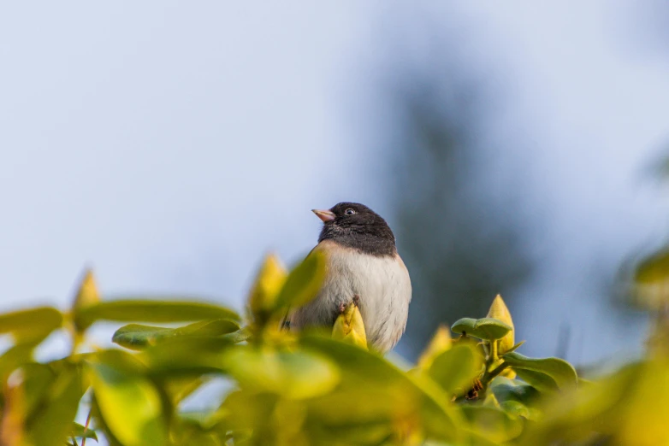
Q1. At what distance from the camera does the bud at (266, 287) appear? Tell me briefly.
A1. Roughly 58.9 cm from the viewpoint.

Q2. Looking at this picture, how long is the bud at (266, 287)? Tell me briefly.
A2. It's 3.3 cm long.

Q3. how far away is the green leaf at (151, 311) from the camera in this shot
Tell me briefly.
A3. Maybe 56.5 cm.

